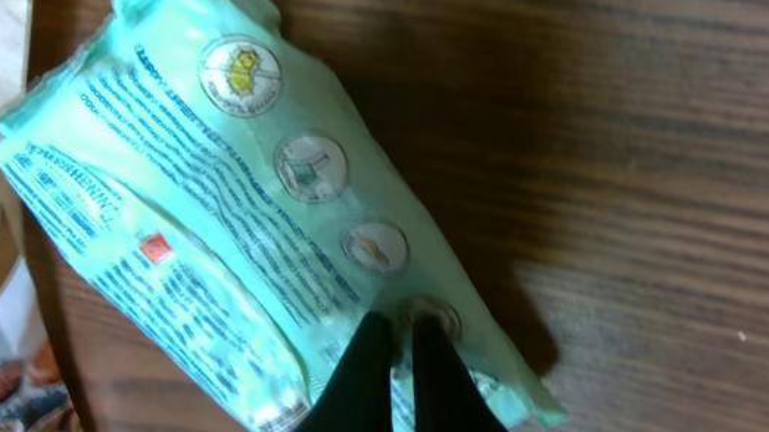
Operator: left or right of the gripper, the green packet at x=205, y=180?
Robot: For the green packet at x=205, y=180, it's left.
